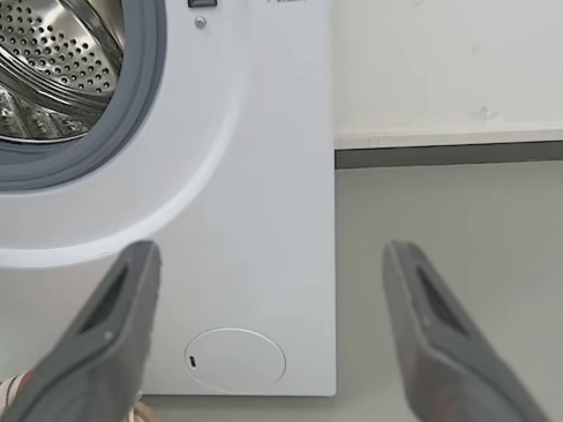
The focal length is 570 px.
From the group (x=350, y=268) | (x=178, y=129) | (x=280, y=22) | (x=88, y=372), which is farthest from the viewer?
(x=350, y=268)

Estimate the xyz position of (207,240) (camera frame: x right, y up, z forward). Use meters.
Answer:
(-0.073, -0.028, 0.541)

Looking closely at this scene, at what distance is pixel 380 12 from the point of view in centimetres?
98.9

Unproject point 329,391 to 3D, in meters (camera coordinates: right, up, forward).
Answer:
(0.054, -0.210, 0.663)

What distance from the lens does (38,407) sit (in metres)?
0.076

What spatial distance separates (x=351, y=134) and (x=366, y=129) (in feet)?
0.097

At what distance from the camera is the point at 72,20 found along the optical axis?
0.831m

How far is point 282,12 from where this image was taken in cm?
42.2

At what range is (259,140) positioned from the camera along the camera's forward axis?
48.1 centimetres

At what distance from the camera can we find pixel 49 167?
526 mm

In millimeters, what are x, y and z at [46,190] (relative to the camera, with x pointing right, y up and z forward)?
(-227, 20, 542)

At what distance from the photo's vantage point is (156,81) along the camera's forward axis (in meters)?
0.480

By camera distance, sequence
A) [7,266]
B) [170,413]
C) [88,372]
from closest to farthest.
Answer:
[88,372], [7,266], [170,413]

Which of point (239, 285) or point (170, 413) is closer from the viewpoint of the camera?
point (239, 285)

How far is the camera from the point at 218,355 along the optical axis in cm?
63.2

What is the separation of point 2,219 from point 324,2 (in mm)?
377

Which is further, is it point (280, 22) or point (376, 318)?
point (376, 318)

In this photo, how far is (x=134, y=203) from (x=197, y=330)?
16.0 centimetres

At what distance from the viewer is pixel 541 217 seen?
0.983m

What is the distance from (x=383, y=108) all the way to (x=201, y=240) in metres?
0.643

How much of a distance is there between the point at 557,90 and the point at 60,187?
89.6 cm

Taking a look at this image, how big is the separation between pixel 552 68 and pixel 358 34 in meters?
0.351
